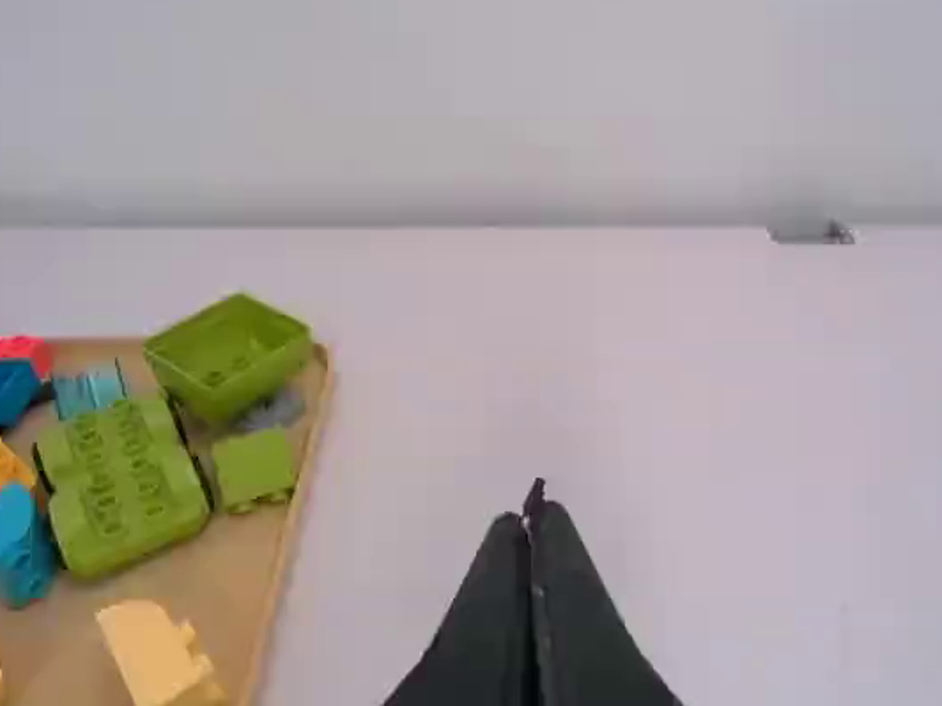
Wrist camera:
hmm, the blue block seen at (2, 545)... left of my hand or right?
left
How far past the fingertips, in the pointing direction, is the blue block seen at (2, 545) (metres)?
about 0.126 m
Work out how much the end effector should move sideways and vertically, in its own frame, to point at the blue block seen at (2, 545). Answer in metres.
left: 0.205 m, down: 0.133 m
